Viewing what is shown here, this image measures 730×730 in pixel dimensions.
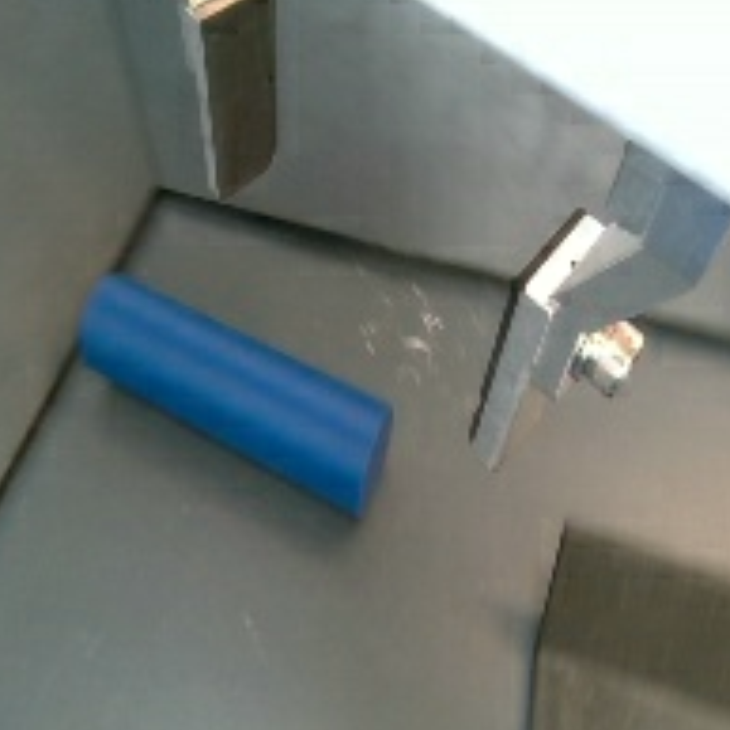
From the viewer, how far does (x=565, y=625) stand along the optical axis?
0.24 m

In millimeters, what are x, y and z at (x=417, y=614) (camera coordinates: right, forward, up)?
(22, 252, -80)

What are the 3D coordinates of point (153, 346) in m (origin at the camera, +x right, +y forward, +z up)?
(-0.099, 0.270, 0.007)

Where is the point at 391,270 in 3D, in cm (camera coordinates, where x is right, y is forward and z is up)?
(1.5, 34.5, 4.0)

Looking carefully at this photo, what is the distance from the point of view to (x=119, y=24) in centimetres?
35.6

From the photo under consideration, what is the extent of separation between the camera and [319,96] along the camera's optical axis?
1.114ft

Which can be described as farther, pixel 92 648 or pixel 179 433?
pixel 179 433

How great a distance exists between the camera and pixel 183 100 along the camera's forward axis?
0.35 metres

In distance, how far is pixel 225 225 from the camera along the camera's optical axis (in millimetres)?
360

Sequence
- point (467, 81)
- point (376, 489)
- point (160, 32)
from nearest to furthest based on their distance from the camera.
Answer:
point (376, 489)
point (467, 81)
point (160, 32)

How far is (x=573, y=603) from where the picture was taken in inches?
9.25

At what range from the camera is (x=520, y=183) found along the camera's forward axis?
0.33m

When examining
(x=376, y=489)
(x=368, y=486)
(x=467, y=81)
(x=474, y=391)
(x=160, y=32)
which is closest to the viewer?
(x=368, y=486)

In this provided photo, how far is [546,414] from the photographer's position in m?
0.30

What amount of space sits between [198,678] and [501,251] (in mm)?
223

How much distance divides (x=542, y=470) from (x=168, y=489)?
0.18 m

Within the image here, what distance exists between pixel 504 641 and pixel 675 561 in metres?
0.07

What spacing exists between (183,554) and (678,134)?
0.788ft

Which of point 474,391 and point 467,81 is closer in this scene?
point 474,391

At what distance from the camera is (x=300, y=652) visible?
242 mm

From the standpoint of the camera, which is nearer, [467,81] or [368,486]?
[368,486]

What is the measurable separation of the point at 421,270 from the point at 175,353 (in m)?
0.15

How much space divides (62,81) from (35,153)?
39 mm
